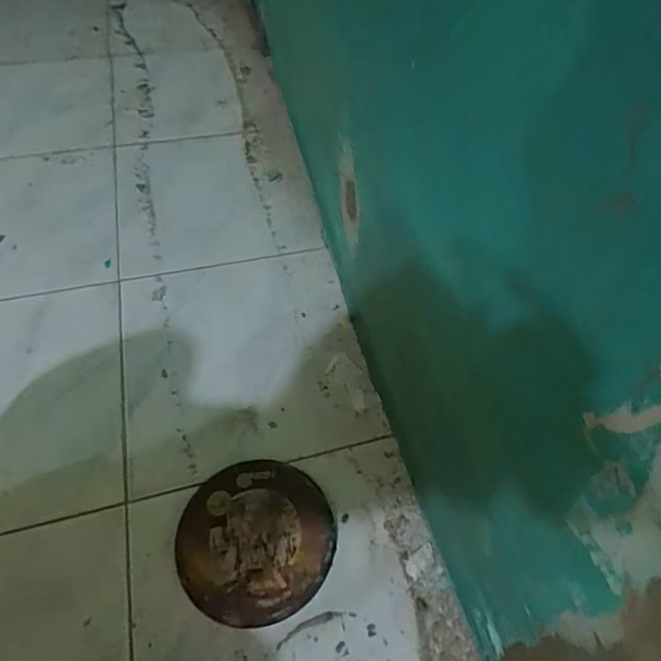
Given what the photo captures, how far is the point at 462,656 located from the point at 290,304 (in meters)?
0.43

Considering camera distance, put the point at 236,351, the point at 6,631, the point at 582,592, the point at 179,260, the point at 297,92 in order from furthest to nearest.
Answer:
1. the point at 297,92
2. the point at 179,260
3. the point at 236,351
4. the point at 6,631
5. the point at 582,592

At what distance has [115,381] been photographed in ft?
2.12

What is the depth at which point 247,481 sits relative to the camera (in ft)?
1.87

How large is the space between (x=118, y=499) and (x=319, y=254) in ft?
1.29

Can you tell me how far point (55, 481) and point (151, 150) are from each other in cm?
55.2

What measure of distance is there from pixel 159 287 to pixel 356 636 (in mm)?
473

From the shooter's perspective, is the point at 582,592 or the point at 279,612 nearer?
the point at 582,592

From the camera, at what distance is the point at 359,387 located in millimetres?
644

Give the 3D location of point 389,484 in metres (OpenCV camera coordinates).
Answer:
(0.062, 0.160, 0.580)

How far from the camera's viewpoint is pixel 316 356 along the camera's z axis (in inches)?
26.49

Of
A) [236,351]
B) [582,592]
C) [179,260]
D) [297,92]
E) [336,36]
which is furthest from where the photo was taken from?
[336,36]

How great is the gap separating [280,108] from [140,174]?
265mm

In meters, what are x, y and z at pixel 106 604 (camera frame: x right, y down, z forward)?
(-0.201, 0.245, 0.516)

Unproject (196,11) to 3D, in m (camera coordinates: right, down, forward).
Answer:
(-0.306, -0.730, 1.232)

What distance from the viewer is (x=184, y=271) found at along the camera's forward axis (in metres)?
0.75

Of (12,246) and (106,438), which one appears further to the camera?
(12,246)

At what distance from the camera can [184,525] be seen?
54.9cm

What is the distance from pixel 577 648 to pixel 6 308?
0.70 meters

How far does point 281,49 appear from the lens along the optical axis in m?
1.07

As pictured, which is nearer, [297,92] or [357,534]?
[357,534]

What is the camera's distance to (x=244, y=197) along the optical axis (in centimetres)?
84.6

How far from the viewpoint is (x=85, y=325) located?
0.69 m
